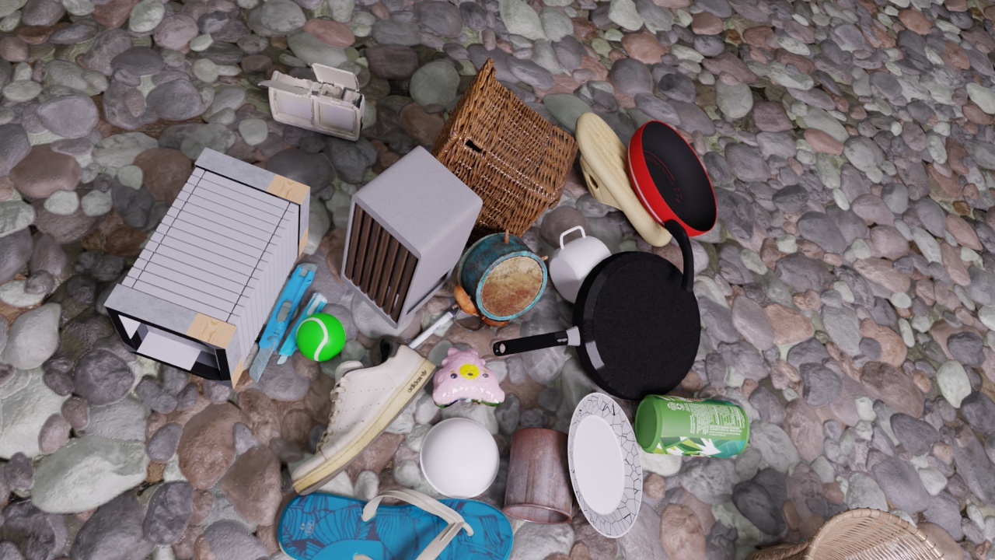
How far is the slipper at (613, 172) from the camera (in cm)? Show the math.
Opposite edges: (584, 112), (653, 246)
Actual size across the line of sight: about 25.4 cm
Size in the image = sqrt((653 - 584)^2 + (246 - 112)^2) = 151 px
Focal length: about 710 px
Depth = focal length * actual size / size in the image = 710 * 25.4 / 151 = 119.4 cm
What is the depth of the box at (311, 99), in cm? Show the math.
Opposite edges: (259, 83), (363, 110)
Actual size across the line of sight: about 16.0 cm
Size in the image = sqrt((363 - 259)^2 + (110 - 83)^2) = 107 px
Depth = focal length * actual size / size in the image = 710 * 16.0 / 107 = 106.2 cm
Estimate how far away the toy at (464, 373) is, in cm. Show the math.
Opposite edges: (432, 394), (505, 394)
Actual size across the line of sight: about 10.2 cm
Size in the image = 505 - 432 = 73 px
Depth = focal length * actual size / size in the image = 710 * 10.2 / 73 = 99.2 cm
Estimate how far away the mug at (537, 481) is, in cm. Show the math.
Opposite edges: (537, 428), (537, 523)
Actual size across the line of sight: about 12.7 cm
Size in the image = 523 - 428 = 95 px
Depth = focal length * actual size / size in the image = 710 * 12.7 / 95 = 94.9 cm
